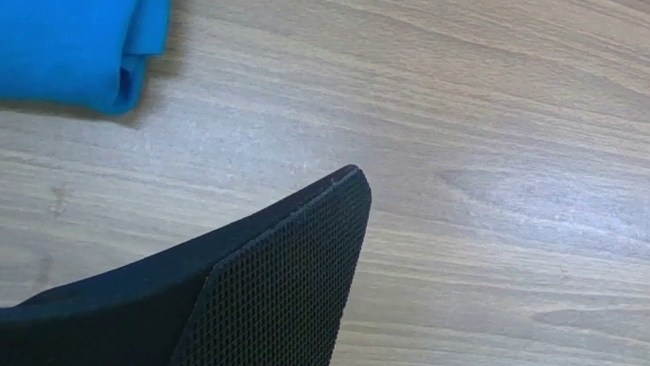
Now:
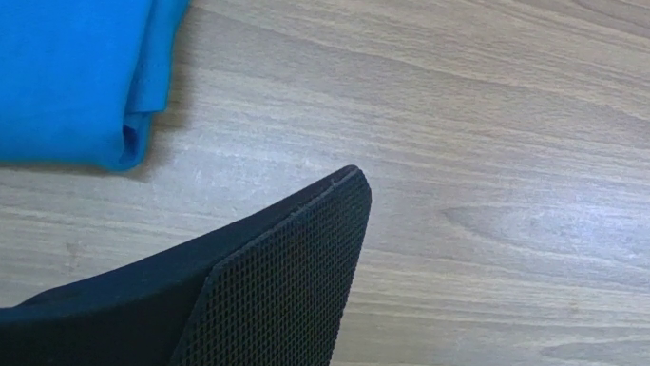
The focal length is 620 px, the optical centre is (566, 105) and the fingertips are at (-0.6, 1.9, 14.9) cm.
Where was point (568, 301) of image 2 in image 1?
[561, 268]
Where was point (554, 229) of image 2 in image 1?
[549, 196]
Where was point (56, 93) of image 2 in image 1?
[50, 29]
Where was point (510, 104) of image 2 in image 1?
[510, 70]
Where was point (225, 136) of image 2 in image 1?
[221, 86]
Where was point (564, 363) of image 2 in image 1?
[555, 329]
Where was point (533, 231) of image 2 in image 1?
[529, 197]
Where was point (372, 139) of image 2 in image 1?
[371, 97]
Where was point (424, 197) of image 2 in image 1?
[421, 158]
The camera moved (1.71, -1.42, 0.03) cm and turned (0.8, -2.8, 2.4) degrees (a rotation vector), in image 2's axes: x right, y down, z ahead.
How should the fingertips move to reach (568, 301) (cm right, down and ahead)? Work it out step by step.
Same point in image 1: (561, 268)
Lens distortion: small
With the camera's turn undone = (561, 268) rotated by (-0.8, 2.8, -2.4) degrees = (598, 277)
Parallax in x = 598 - 568 = 30 px
Pixels from centre = 598 - 566 = 32 px
Depth = (focal length × move right - pixels from centre × move ahead) / parallax = (620 × 1.71 - 32 × 0.03) / 30 = (1060.2 - 0.96) / 30 = 1059.24 / 30 = 35.3 cm
Right of the camera = (x - centre x) × depth / focal length = (568 - 566) × 35.3 / 620 = 0.1 cm
Down from the camera = (y - centre y) × depth / focal length = (301 - 105) × 35.3 / 620 = 11.2 cm
Offset = (right, down, depth) - fingertips = (0.1, 11.2, 35.3) - (-0.6, 1.9, 14.9) = (0.7, 9.3, 20.4) cm
Between the fingers? no
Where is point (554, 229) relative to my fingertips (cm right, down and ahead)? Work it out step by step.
Same point in image 1: (549, 196)
Lens distortion: small
With the camera's turn undone = (549, 196) rotated by (-0.8, 2.8, -2.4) degrees = (583, 205)
Parallax in x = 583 - 554 = 29 px
Pixels from centre = 583 - 566 = 17 px
Depth = (focal length × move right - pixels from centre × move ahead) / parallax = (620 × 1.71 - 17 × 0.03) / 29 = (1060.2 - 0.51) / 29 = 1059.69 / 29 = 36.5 cm
Right of the camera = (x - centre x) × depth / focal length = (554 - 566) × 36.5 / 620 = -0.7 cm
Down from the camera = (y - centre y) × depth / focal length = (229 - 105) × 36.5 / 620 = 7.3 cm
Offset = (right, down, depth) - fingertips = (-0.7, 7.3, 36.5) - (-0.6, 1.9, 14.9) = (-0.1, 5.4, 21.6) cm
Between the fingers? no
